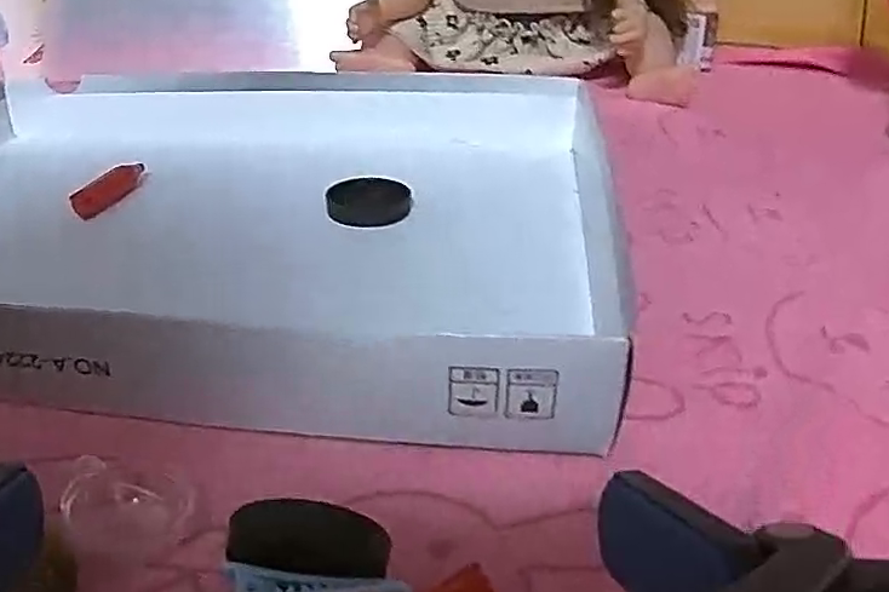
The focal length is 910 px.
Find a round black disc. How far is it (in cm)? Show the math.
Location: (362, 203)
Opposite edges: (326, 202), (412, 202)
Size in the image = 412 - 326 = 86 px
True size ≈ 3.3 cm
Depth = focal length · true size / size in the image = 910 · 3.3 / 86 = 34.9 cm
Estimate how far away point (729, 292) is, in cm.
29.3
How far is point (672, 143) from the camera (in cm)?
42.6
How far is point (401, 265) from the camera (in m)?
0.314
